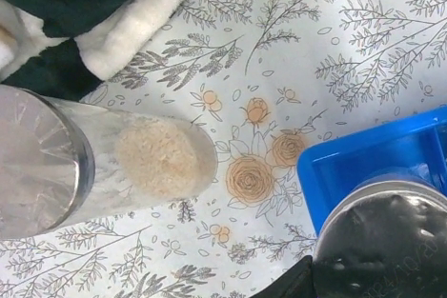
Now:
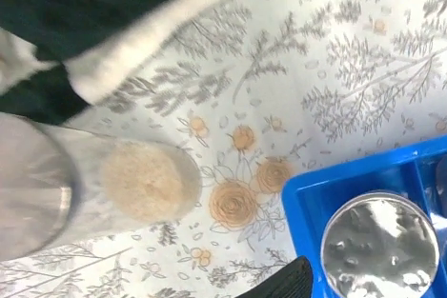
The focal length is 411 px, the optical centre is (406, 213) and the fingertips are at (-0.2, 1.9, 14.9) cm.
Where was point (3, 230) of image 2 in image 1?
[18, 207]
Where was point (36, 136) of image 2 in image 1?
[44, 110]
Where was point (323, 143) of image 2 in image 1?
[339, 113]
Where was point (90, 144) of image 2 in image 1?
[102, 119]
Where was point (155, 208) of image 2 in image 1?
[172, 185]
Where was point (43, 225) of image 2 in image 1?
[57, 201]
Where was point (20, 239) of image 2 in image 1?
[36, 216]
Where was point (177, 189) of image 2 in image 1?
[193, 165]
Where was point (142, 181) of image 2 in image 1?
[157, 157]
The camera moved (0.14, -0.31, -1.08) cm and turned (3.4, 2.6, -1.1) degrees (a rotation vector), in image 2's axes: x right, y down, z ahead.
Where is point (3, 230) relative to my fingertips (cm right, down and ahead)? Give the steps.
Match in image 1: (18, 207)
Lens distortion: small
Corrected for the turn = (18, 207) rotated by (-3.4, -2.6, 1.1) degrees = (-19, 224)
Parallax in x = -19 − 3 = -22 px
Pixels from centre = -19 − 406 = -425 px
Depth = (focal length × move right − pixels from centre × move ahead) / parallax = (411 × 0.14 − (-425) × (-1.08)) / (-22) = (57.54 − 459) / (-22) = -401.46 / (-22) = 18.2 cm
Right of the camera ≈ -18.1 cm
Down from the camera ≈ 0.8 cm
From the fingertips = (right, down, depth) − fingertips = (-18.1, 0.8, 18.2) − (-0.2, 1.9, 14.9) = (-17.9, -1.1, 3.3) cm
Would the fingertips close on that exact spot? no
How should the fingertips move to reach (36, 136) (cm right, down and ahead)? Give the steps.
Match in image 1: (44, 110)
Lens distortion: small
Corrected for the turn = (44, 110) rotated by (-3.4, -2.6, 1.1) degrees = (17, 125)
Parallax in x = 17 − 36 = -19 px
Pixels from centre = 17 − 406 = -389 px
Depth = (focal length × move right − pixels from centre × move ahead) / parallax = (411 × 0.14 − (-389) × (-1.08)) / (-19) = (57.54 − 420.12) / (-19) = -362.58 / (-19) = 19.1 cm
Right of the camera ≈ -17.4 cm
Down from the camera ≈ -3.6 cm
From the fingertips = (right, down, depth) − fingertips = (-17.4, -3.6, 19.1) − (-0.2, 1.9, 14.9) = (-17.2, -5.5, 4.2) cm
Would the fingertips close on that exact spot? no
